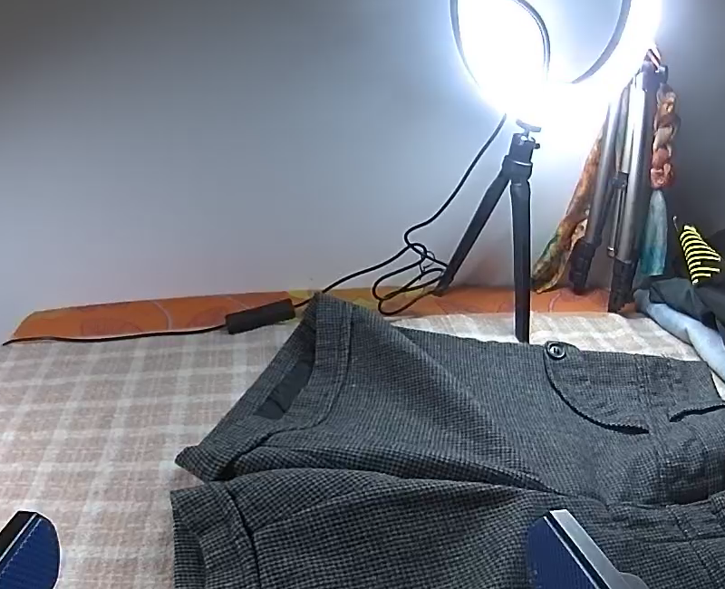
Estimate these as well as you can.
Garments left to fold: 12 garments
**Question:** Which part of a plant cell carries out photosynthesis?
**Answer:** The chloroplast

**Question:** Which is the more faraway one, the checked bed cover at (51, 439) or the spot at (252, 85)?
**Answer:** the spot at (252, 85)

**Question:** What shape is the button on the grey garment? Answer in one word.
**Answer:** Round

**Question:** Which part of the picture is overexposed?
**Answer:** The bright lamp at the top

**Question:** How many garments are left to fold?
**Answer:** 12 garments

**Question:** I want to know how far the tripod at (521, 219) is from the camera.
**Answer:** about 54.1 centimetres

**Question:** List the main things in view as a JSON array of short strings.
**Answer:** ["grey trousers", "lit lamp", "tripods", "black cable", "checked cloth", "blue gripper tips", "wall"]

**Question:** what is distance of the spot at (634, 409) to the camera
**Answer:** about 41.2 centimetres

